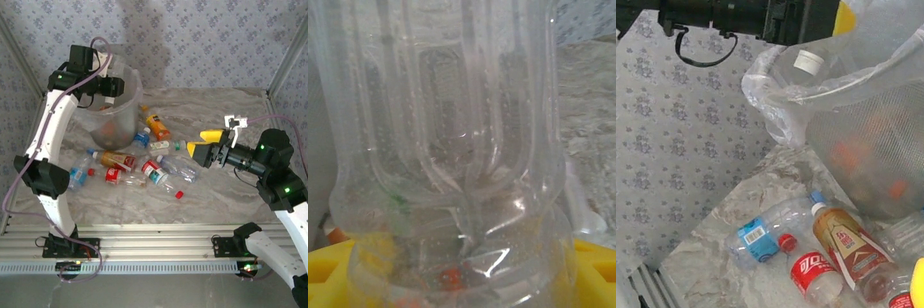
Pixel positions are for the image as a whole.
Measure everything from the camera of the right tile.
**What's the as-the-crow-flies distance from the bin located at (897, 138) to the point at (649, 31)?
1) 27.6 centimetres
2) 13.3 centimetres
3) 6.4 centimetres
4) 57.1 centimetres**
4

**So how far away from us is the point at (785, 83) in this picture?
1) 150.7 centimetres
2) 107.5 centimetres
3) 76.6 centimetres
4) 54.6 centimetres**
4

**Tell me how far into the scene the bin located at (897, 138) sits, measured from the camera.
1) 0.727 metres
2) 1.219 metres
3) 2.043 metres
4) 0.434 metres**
4

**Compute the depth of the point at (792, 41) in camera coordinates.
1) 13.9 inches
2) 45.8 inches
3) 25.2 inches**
1

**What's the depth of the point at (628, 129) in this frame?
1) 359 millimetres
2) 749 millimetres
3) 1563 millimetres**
2

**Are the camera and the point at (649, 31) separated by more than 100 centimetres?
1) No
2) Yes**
1

